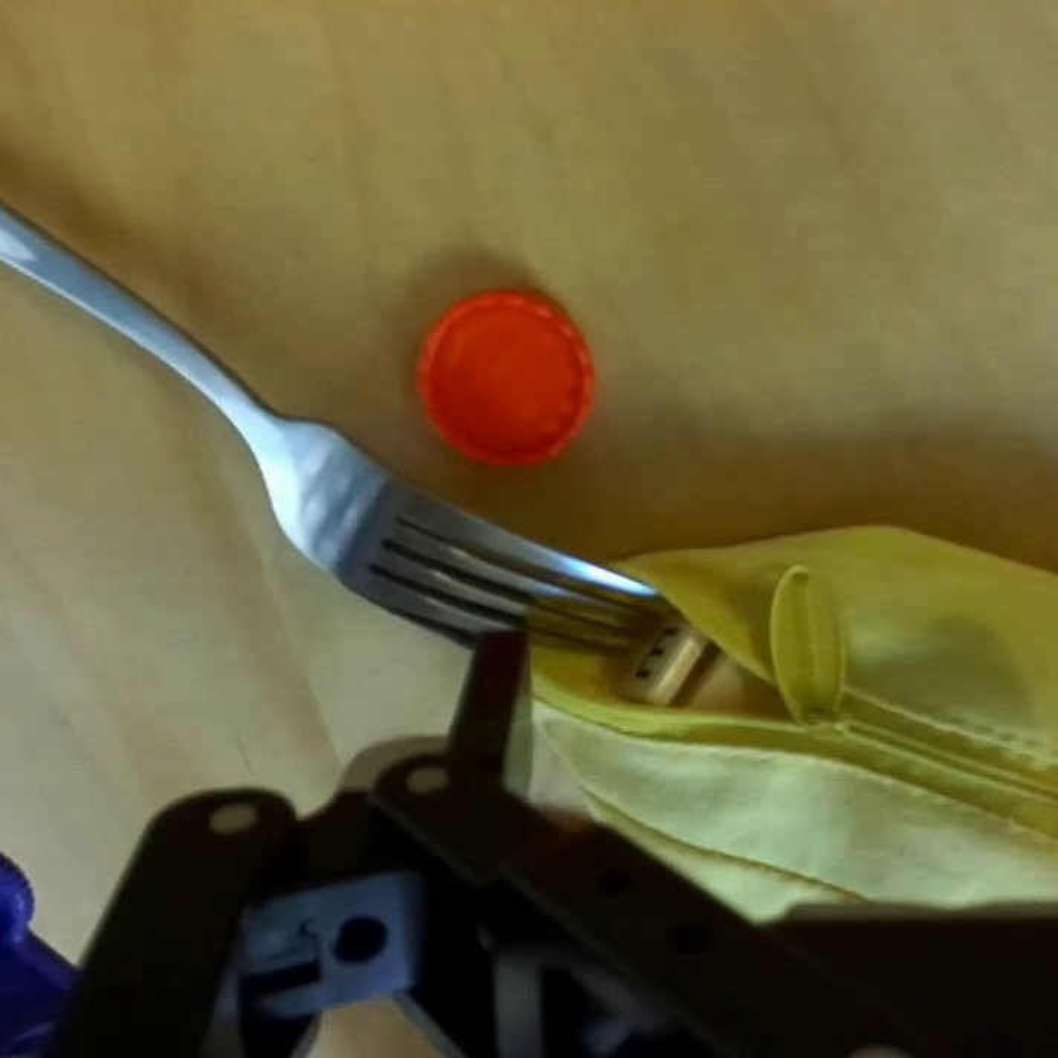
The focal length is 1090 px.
A gripper closing on the red disc needs an opening of about three centimetres.
The direct distance between the silvery fork at (115,309) and the yellow pencil case at (944,642) works out to sixteen centimetres.
